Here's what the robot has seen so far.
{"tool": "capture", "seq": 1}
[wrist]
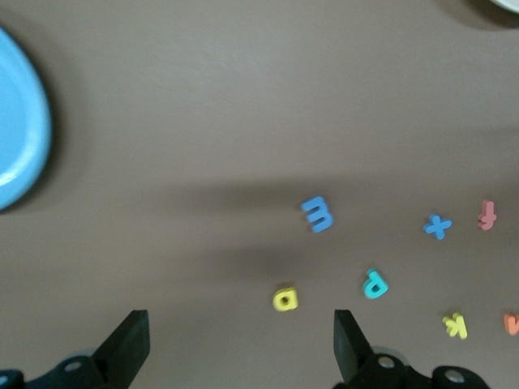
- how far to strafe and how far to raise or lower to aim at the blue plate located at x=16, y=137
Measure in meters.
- It needs 0.223 metres to the left and 0.107 metres up.
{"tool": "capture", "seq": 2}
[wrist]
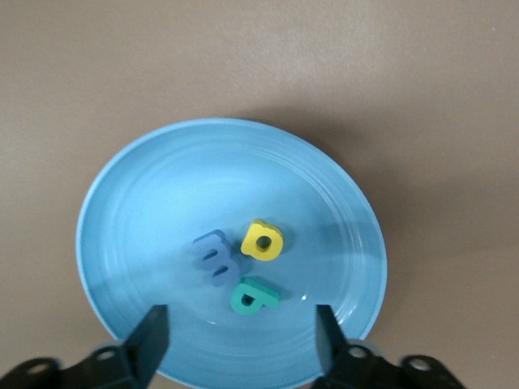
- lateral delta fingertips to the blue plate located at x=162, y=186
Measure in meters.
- Something like 0.054 metres to the left.
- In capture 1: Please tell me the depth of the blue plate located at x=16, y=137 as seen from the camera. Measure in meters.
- That's 0.295 metres.
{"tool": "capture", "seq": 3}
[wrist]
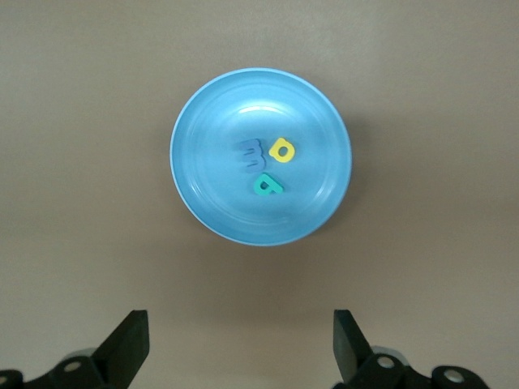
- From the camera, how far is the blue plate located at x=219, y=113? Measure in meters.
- Around 0.342 metres.
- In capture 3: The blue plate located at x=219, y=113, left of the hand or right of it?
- Left for the blue plate located at x=219, y=113.
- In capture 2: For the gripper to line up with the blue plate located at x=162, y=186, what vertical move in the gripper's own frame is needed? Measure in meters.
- You need 0.066 metres up.
